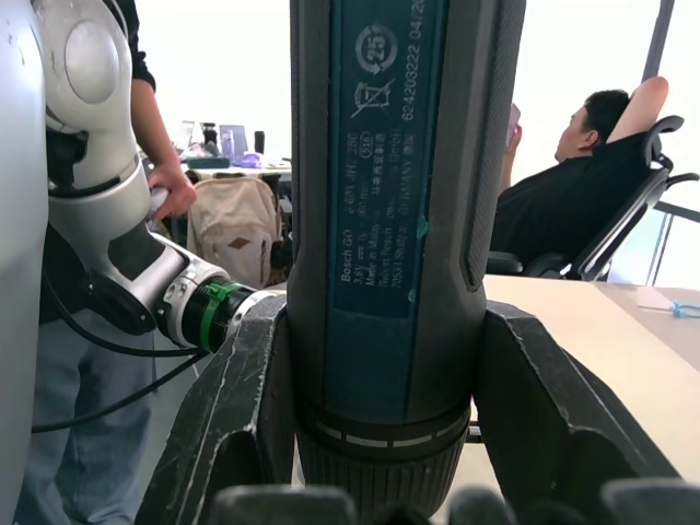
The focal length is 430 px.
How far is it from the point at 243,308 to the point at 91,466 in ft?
2.339

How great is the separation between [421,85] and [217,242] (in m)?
1.217

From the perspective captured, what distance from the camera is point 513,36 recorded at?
0.061m

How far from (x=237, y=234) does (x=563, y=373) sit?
47.72 inches

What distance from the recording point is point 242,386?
0.202 ft

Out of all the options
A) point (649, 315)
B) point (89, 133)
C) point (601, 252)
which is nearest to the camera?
point (89, 133)

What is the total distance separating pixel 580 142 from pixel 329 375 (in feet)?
4.292

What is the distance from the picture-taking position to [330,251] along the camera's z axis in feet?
0.228

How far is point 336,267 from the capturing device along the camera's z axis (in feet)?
0.230

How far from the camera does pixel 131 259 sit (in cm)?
31.0

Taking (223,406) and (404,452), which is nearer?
(223,406)

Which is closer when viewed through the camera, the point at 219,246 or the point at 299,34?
the point at 299,34

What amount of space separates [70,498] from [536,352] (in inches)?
40.32

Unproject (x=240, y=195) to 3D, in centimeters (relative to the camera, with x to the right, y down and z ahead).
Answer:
(-32.4, -17.6, 122.6)

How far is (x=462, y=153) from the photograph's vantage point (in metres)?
0.063

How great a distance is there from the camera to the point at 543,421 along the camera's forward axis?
61 millimetres

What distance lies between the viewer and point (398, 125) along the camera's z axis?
2.42 inches

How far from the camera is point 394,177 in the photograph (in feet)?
0.208

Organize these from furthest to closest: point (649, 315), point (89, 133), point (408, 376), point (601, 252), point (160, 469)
1. point (601, 252)
2. point (649, 315)
3. point (89, 133)
4. point (408, 376)
5. point (160, 469)

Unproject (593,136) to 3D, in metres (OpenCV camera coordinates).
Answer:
(0.642, -0.324, 1.152)

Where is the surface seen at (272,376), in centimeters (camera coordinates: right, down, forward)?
(-1.3, 1.9, 6.8)

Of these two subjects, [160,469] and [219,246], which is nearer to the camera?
[160,469]

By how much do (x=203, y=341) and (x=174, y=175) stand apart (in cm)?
57.8
